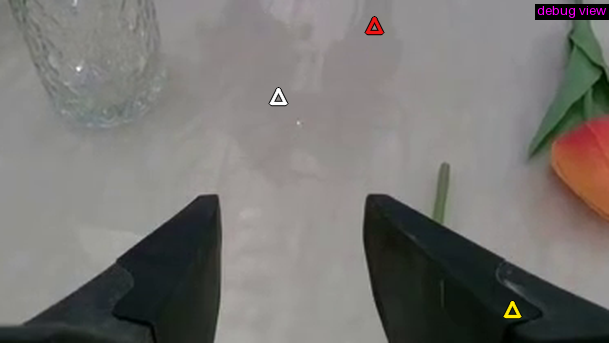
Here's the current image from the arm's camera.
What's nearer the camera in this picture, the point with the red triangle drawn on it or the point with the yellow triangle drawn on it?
point with the yellow triangle drawn on it
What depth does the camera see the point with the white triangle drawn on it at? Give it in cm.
27.6
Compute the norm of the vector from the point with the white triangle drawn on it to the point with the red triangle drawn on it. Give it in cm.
8.6
